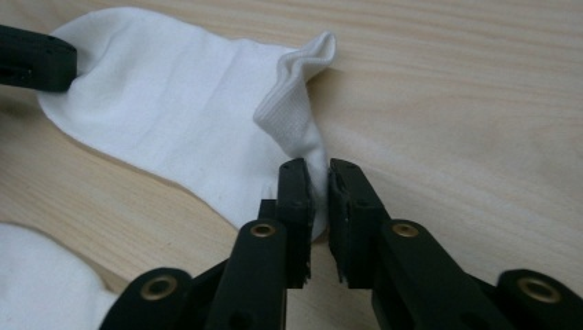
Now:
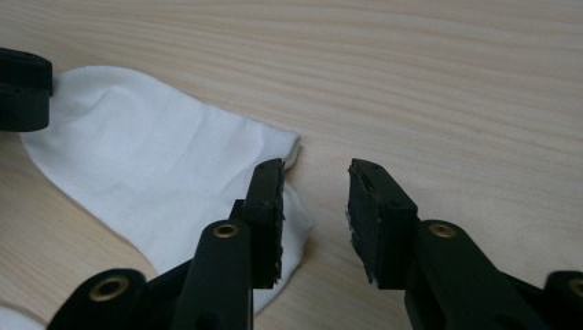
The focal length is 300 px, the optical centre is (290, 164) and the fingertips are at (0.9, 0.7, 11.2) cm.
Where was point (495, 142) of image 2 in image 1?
[511, 46]
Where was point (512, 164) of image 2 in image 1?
[528, 67]
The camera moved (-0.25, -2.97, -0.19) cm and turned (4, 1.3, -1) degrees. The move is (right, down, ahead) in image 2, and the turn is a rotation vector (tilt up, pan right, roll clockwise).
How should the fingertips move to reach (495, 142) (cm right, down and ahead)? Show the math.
In image 1: (511, 46)
Lens distortion: small
With the camera's turn undone = (511, 46) rotated by (-4, -1.3, 1) degrees = (497, 75)
Disparity in y = 75 − 142 = -67 px
Pixels from centre = 75 − 164 = -89 px
Depth = (focal length × move down − pixels from centre × move ahead) ÷ disparity = (300 × (-2.97) − (-89) × (-0.19)) ÷ (-67) = (-891 − 16.91) ÷ (-67) = -907.91 ÷ (-67) = 13.6 cm
Right of the camera = (x − centre x) × depth ÷ focal length = (495 − 290) × 13.6 ÷ 300 = 9.3 cm
Down from the camera = (y − centre y) × depth ÷ focal length = (142 − 164) × 13.6 ÷ 300 = -1.0 cm
From the fingertips = (right, down, depth) − fingertips = (9.3, -1.0, 13.6) − (0.9, 0.7, 11.2) = (8.4, -1.7, 2.4) cm
Is that point where the fingertips would close? no
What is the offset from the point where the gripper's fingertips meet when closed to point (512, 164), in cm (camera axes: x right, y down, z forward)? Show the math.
In image 1: (528, 67)
Lens distortion: small
With the camera's turn undone = (528, 67) rotated by (-4, -1.3, 1) degrees = (514, 95)
Disparity in y = 95 − 164 = -69 px
Pixels from centre = 95 − 164 = -69 px
Depth = (focal length × move down − pixels from centre × move ahead) ÷ disparity = (300 × (-2.97) − (-69) × (-0.19)) ÷ (-69) = (-891 − 13.11) ÷ (-69) = -904.11 ÷ (-69) = 13.1 cm
Right of the camera = (x − centre x) × depth ÷ focal length = (512 − 290) × 13.1 ÷ 300 = 9.7 cm
Down from the camera = (y − centre y) × depth ÷ focal length = (164 − 164) × 13.1 ÷ 300 = 0.0 cm
From the fingertips = (right, down, depth) − fingertips = (9.7, 0.0, 13.1) − (0.9, 0.7, 11.2) = (8.8, -0.7, 1.9) cm
Is that point where the fingertips would close? no
